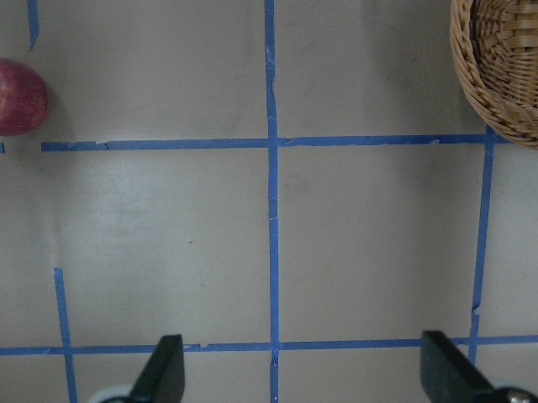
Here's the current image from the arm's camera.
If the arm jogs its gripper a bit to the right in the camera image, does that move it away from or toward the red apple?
away from
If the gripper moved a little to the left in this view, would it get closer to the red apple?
yes
